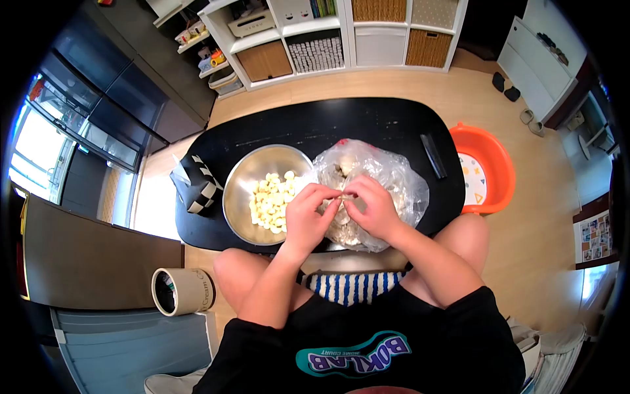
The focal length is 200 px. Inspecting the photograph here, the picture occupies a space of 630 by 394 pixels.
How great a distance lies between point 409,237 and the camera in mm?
330

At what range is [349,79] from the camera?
1151 millimetres

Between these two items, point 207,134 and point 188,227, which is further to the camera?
point 207,134

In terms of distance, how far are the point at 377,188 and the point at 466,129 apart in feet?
2.17

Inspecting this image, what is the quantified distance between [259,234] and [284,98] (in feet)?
3.48

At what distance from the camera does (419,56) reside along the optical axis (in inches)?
38.54

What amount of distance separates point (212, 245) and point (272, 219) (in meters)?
0.23

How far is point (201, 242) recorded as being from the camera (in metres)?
0.56

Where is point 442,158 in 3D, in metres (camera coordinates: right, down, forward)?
(0.359, -0.132, 0.487)

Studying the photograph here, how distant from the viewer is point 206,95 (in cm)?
115.9

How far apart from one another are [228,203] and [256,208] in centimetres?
7.8

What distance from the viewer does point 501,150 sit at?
1.762ft

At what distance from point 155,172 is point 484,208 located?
2073mm

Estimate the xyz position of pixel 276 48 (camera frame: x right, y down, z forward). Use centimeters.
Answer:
(-25.7, -98.2, 96.9)

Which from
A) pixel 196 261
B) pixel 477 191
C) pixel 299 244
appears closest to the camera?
pixel 299 244

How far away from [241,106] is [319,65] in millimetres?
623

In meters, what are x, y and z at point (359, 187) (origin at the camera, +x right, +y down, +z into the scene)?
(0.071, -0.029, 0.333)

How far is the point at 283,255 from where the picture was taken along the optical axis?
0.35 m

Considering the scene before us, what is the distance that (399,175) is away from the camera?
0.45 meters

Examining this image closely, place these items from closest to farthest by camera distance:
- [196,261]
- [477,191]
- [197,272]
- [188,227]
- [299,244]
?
[299,244] < [188,227] < [477,191] < [197,272] < [196,261]

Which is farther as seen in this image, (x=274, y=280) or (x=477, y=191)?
(x=477, y=191)

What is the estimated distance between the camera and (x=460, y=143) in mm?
682
